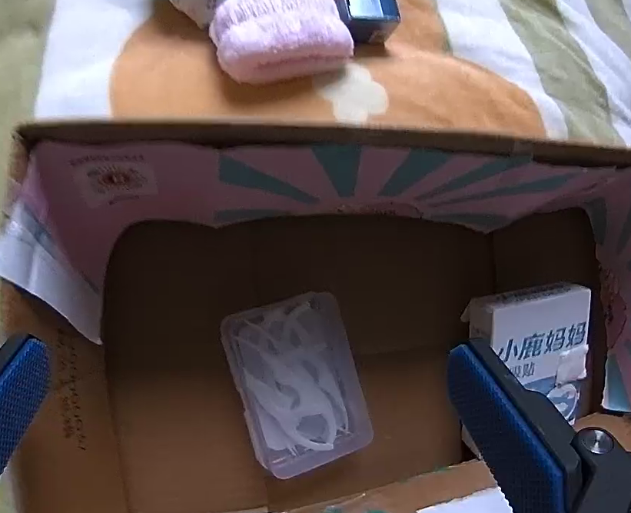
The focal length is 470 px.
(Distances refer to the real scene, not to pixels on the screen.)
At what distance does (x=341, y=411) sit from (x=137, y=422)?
9.8 cm

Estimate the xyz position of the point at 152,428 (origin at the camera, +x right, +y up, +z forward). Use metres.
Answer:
(-0.075, -0.083, 0.207)

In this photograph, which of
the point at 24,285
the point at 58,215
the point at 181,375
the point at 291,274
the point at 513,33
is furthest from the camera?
the point at 513,33

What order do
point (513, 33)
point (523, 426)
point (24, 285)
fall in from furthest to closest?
point (513, 33), point (24, 285), point (523, 426)

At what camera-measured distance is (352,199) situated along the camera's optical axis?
20.8 cm

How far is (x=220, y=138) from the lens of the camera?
0.14 meters

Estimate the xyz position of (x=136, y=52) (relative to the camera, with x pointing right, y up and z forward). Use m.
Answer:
(-0.107, 0.123, 0.254)

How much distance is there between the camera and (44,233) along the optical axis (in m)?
0.14

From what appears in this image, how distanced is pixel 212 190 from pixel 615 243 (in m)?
0.25

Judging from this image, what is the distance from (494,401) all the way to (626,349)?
0.745ft

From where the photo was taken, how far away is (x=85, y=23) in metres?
0.25

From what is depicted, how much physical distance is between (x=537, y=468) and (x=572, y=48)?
14.87 inches

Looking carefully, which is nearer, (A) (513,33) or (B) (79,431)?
(B) (79,431)

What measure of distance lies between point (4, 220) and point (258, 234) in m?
0.13

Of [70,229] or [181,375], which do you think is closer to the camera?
[70,229]

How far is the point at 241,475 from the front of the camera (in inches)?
8.45

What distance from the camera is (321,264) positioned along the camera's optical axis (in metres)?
0.24

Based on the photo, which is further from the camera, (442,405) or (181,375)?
(442,405)

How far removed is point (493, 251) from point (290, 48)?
6.39 inches

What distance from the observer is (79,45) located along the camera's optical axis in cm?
24.4

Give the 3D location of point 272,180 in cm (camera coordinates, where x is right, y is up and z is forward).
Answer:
(-1.6, 2.8, 17.4)

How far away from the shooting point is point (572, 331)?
0.23m

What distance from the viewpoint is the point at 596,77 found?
32.7 centimetres
